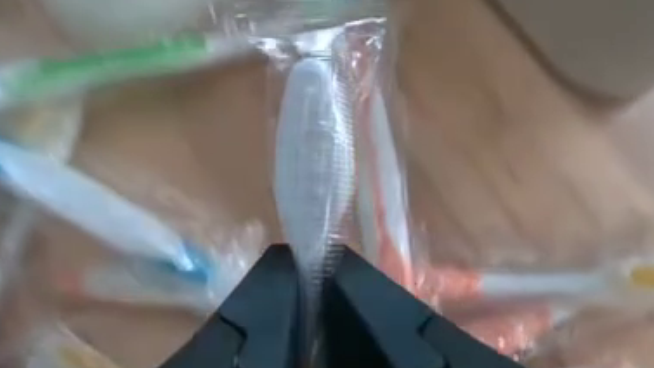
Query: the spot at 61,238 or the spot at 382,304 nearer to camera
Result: The spot at 382,304
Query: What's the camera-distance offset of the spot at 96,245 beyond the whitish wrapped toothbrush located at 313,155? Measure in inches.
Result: 1.4 in
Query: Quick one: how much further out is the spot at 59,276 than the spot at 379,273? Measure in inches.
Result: 2.0 in
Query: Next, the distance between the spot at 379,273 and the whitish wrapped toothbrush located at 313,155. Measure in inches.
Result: 1.2 in
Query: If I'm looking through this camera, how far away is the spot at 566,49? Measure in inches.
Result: 7.6 in
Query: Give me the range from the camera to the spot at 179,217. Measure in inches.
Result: 6.5 in
